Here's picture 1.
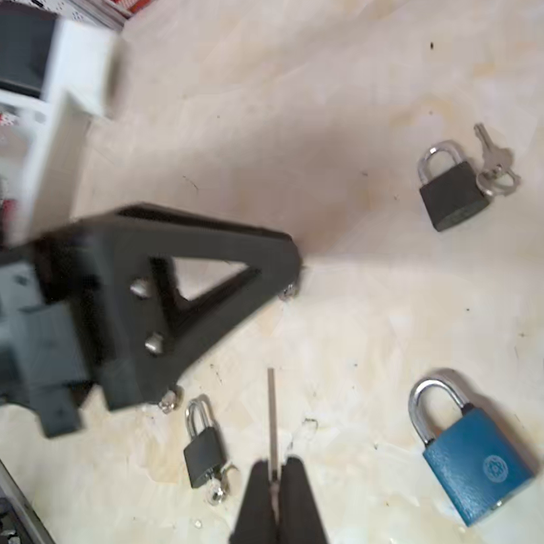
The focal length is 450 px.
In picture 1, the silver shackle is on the right.
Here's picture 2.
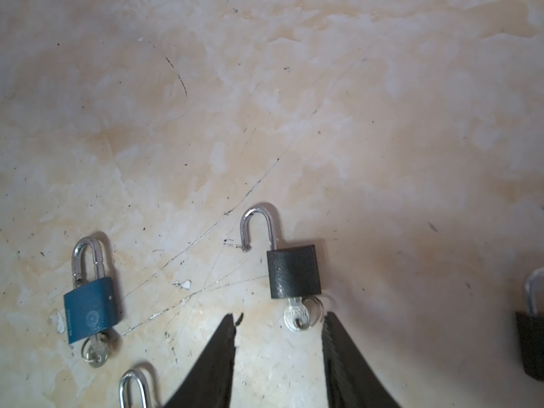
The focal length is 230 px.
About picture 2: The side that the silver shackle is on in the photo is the left.
